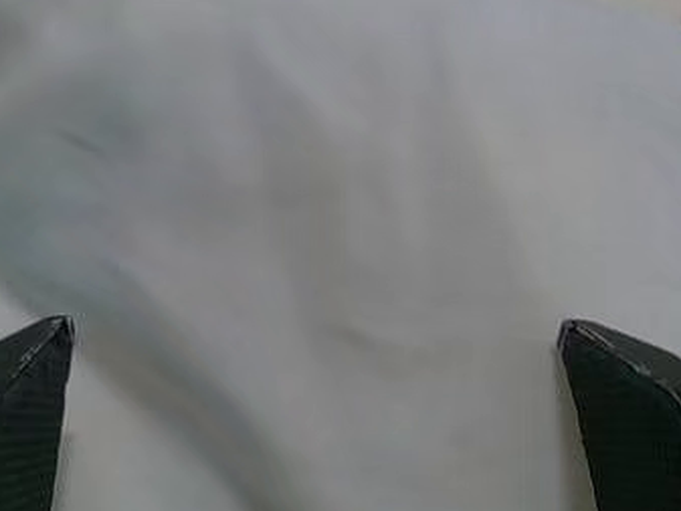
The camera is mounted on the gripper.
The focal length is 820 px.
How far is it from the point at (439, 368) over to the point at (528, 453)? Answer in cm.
roughly 1.7 centimetres

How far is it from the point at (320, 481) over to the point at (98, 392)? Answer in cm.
roughly 3.9 centimetres

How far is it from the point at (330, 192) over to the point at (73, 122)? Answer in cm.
roughly 5.4 centimetres

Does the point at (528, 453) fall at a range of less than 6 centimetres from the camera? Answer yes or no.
no

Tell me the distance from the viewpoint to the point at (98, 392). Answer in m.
roughly 0.127 metres

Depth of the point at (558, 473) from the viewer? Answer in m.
roughly 0.117 metres

